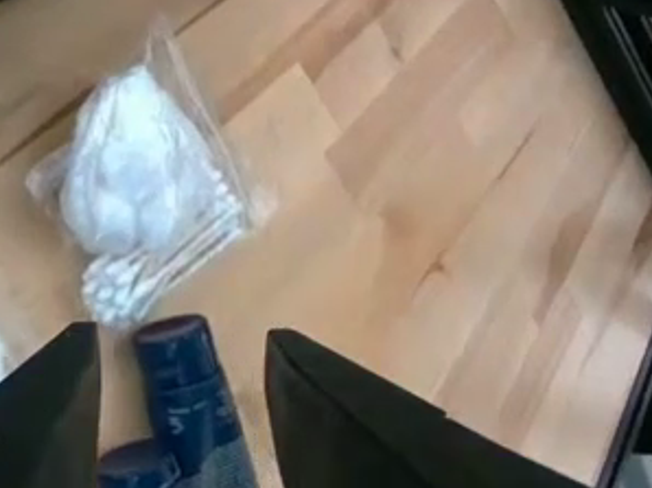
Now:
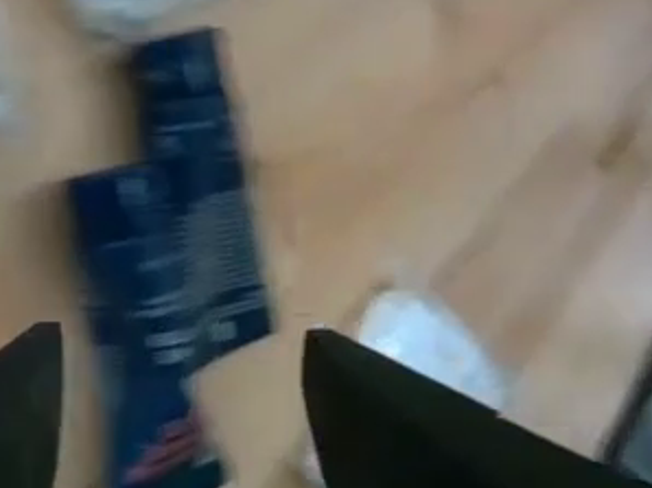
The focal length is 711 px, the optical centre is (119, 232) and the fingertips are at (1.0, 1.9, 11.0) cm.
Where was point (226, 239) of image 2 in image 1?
[227, 480]
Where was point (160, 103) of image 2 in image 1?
[164, 391]
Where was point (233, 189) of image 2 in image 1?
[231, 441]
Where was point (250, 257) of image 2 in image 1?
[249, 487]
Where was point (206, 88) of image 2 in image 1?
[199, 377]
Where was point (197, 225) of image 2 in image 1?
[203, 479]
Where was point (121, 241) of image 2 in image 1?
out of view
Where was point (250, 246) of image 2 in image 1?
[248, 477]
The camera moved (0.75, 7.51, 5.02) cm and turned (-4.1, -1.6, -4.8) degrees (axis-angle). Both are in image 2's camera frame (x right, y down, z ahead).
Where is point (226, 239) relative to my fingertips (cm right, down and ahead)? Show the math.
In image 1: (227, 480)
Lens distortion: small
Corrected for the turn = (227, 480) rotated by (4.1, 1.6, 4.8) degrees = (226, 434)
Disparity in y = 434 − 239 = 195 px
Pixels from centre = 434 − 232 = 202 px
Depth = (focal length × move down − pixels from centre × move ahead) / disparity = (711 × 7.51 − 202 × 5.02) / 195 = (5339.61 − 1014.04) / 195 = 4325.57 / 195 = 22.2 cm
Right of the camera = (x − centre x) × depth / focal length = (226 − 119) × 22.2 / 711 = 3.3 cm
Down from the camera = (y − centre y) × depth / focal length = (239 − 232) × 22.2 / 711 = 0.2 cm
Offset = (right, down, depth) − fingertips = (3.3, 0.2, 22.2) − (1.0, 1.9, 11.0) = (2.3, -1.7, 11.2) cm
Between the fingers? no
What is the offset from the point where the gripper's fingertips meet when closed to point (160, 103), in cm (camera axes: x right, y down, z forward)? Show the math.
In image 1: (164, 391)
Lens distortion: small
Corrected for the turn = (164, 391) rotated by (4.1, 1.6, 4.8) degrees = (172, 343)
Disparity in y = 343 − 103 = 240 px
Pixels from centre = 343 − 232 = 111 px
Depth = (focal length × move down − pixels from centre × move ahead) / disparity = (711 × 7.51 − 111 × 5.02) / 240 = (5339.61 − 557.22) / 240 = 4782.39 / 240 = 19.9 cm
Right of the camera = (x − centre x) × depth / focal length = (160 − 119) × 19.9 / 711 = 1.1 cm
Down from the camera = (y − centre y) × depth / focal length = (103 − 232) × 19.9 / 711 = -3.6 cm
Offset = (right, down, depth) − fingertips = (1.1, -3.6, 19.9) − (1.0, 1.9, 11.0) = (0.1, -5.5, 8.9) cm
Between the fingers? no
